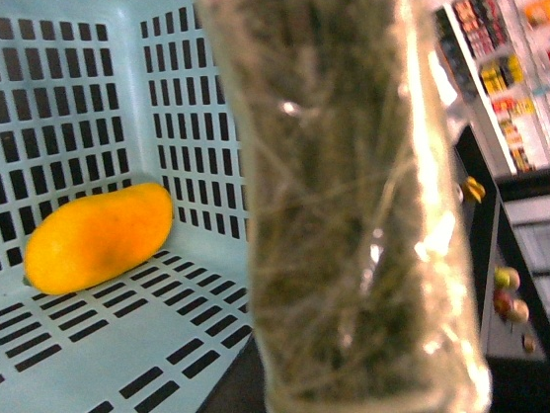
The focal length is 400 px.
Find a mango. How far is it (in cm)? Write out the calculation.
Location: (97, 236)
Endpoints: (23, 262), (172, 215)
Size in the image = √((172 − 23)² + (262 − 215)²) = 156 px
Actual size ≈ 11.2 cm
Distance = focal length × actual size ÷ size in the image = 400 × 11.2 ÷ 156 = 28.7 cm
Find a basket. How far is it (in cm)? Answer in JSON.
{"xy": [57, 87], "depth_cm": 29.7}
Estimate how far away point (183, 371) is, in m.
0.226
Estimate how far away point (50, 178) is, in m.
0.297
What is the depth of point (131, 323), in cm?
26.2
